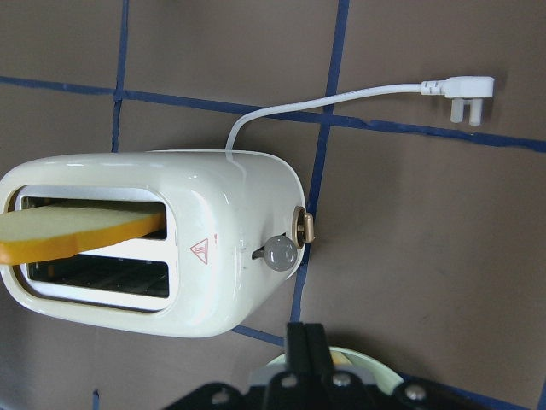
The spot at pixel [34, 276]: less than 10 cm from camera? No
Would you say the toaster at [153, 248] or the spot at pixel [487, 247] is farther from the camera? The spot at pixel [487, 247]
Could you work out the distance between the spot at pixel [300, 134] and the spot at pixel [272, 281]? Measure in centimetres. Roughly 15.8 cm
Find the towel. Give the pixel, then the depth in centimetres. I'd need a view that shows the towel, and this one doesn't.
